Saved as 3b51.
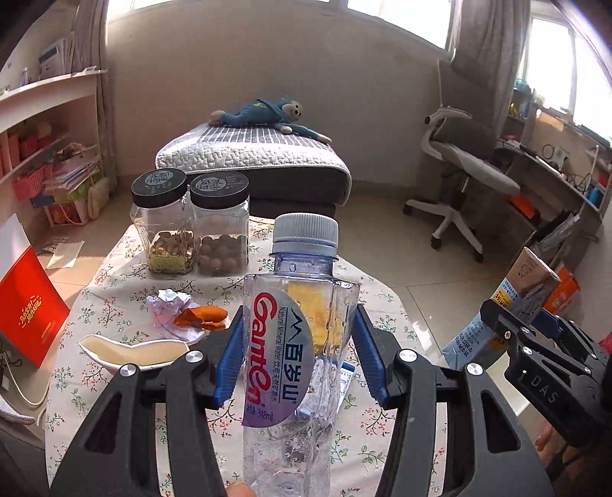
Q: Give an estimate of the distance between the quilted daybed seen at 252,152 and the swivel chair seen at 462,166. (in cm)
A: Approximately 90.4 centimeters
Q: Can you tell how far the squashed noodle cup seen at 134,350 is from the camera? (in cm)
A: Approximately 18.4 centimeters
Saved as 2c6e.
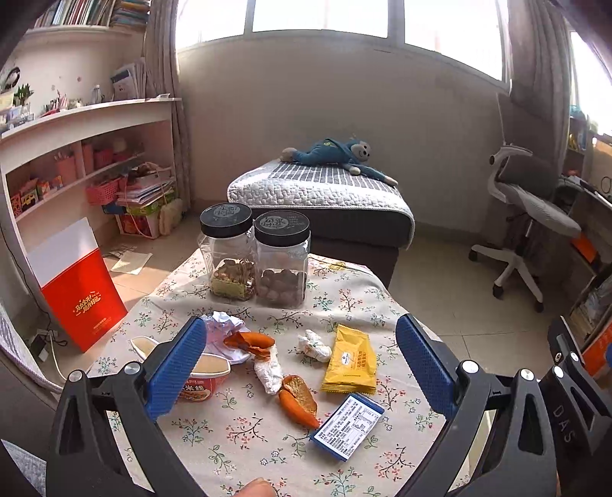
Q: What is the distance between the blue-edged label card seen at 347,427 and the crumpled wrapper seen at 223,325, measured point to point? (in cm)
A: Approximately 21.2 centimeters
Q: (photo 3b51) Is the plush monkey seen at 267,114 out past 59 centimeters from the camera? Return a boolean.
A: True
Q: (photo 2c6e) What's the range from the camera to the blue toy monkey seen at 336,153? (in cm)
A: Approximately 87.7 centimeters
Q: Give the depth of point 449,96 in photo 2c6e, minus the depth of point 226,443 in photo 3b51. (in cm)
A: 65.7 centimeters
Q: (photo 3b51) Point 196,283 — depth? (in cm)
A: Approximately 35.8 centimeters
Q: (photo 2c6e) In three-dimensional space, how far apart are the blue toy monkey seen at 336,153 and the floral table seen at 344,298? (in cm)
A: Approximately 64.5 centimeters
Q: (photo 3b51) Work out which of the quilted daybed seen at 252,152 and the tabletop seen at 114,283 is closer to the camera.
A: The tabletop
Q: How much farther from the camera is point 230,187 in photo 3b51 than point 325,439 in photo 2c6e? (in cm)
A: 10.8 centimeters
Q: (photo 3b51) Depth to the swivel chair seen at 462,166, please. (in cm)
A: Approximately 83.1 centimeters
